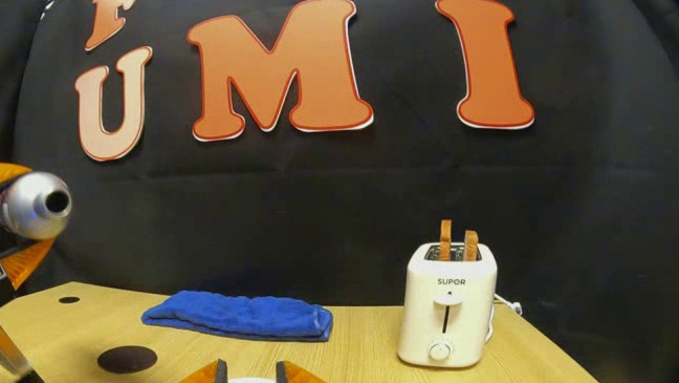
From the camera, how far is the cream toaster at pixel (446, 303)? Approx. 0.360 meters.
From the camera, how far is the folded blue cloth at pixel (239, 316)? Approx. 0.531 meters.
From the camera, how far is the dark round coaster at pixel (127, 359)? Approx. 0.364 meters.
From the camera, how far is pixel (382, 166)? Approx. 0.587 meters.
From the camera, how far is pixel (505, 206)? Approx. 0.552 meters.
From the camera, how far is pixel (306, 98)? Approx. 0.597 meters.
